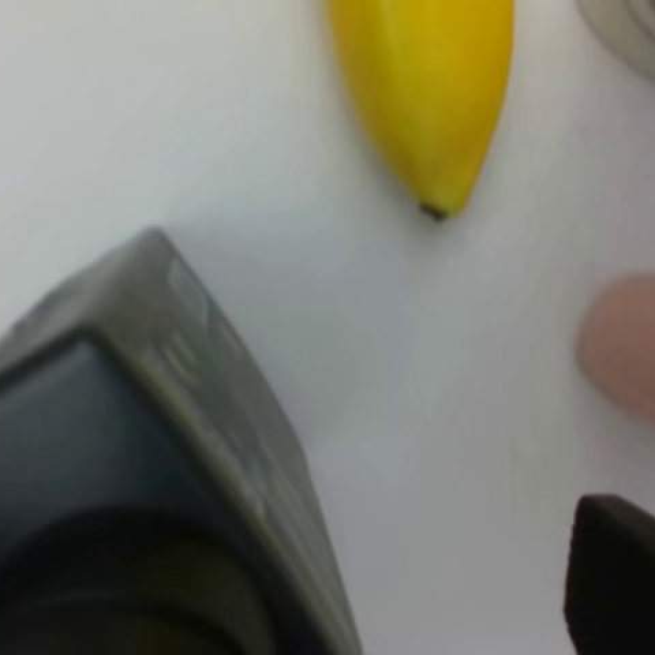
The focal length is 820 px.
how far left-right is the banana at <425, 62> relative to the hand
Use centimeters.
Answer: right 3.1 cm
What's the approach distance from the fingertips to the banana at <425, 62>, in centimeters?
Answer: about 5.5 cm
